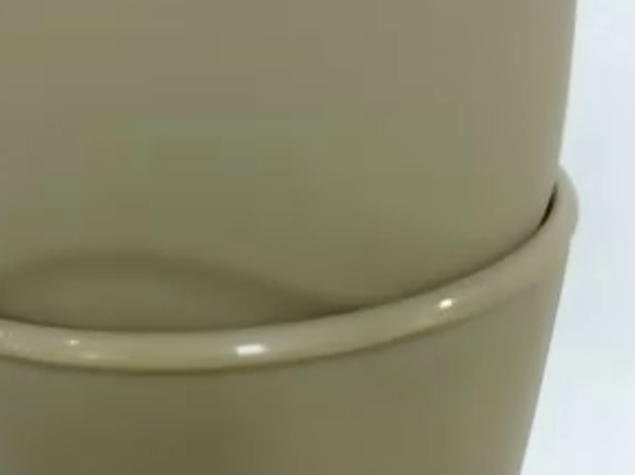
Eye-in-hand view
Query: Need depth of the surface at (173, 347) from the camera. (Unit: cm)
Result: 6.0 centimeters
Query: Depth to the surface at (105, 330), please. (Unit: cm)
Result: 6.1 centimeters
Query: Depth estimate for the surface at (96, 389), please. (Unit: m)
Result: 0.061 meters
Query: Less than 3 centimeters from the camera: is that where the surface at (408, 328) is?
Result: No
